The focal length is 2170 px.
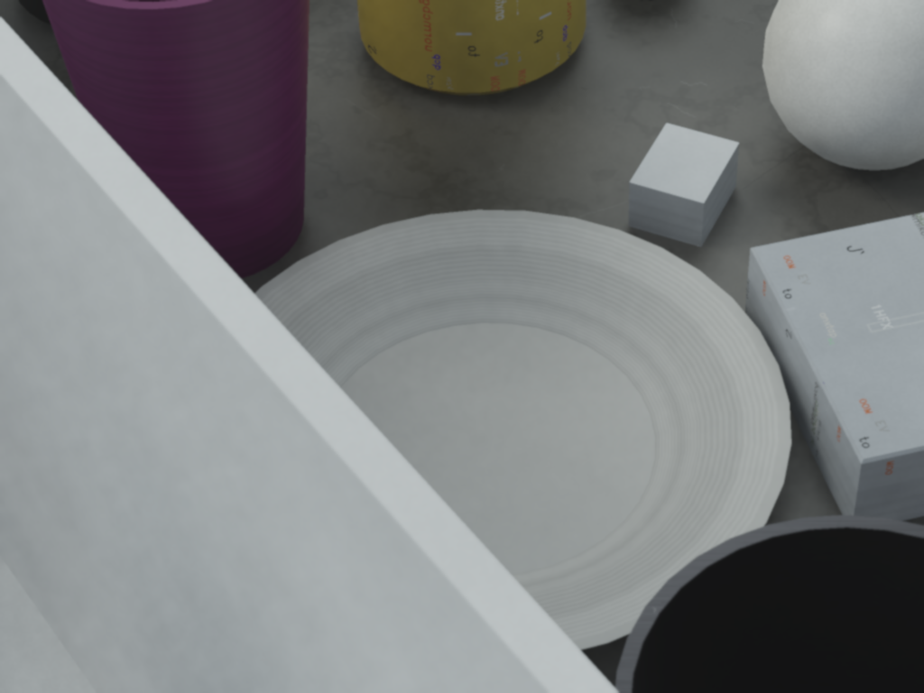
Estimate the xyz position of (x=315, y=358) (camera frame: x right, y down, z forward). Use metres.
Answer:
(-0.040, 0.003, 0.599)

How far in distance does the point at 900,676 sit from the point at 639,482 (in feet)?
0.46

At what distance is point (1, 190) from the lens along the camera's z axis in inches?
15.24

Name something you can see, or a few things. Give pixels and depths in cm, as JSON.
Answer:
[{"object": "block", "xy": [683, 184], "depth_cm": 63.1}]

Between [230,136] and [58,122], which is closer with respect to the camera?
[58,122]

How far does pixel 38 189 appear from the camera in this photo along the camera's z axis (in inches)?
14.37

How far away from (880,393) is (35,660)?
0.733ft

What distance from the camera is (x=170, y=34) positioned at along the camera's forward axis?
55.6 cm

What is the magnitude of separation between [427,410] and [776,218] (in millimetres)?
129

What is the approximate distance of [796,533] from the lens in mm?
418

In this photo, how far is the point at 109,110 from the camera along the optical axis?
0.58 m

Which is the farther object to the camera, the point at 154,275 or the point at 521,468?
the point at 521,468

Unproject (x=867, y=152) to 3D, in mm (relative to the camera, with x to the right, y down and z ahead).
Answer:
(118, -56, 629)

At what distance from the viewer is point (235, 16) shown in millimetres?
558

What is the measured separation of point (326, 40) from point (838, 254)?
0.20m

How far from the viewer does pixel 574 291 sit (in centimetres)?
61.3

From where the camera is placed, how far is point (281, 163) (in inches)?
24.11
